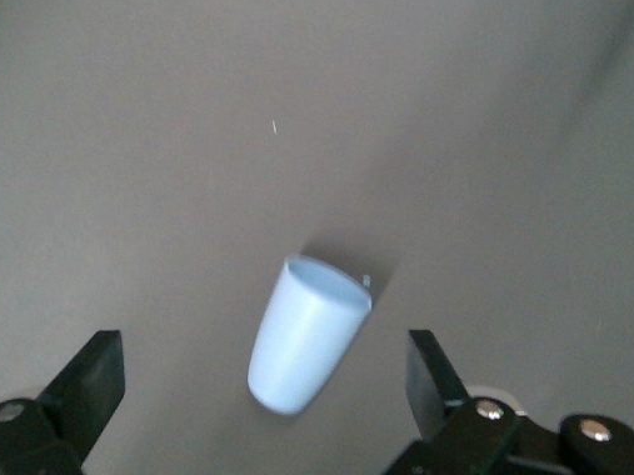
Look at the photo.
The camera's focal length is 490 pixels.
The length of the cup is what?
13.4cm.
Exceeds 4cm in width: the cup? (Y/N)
Y.
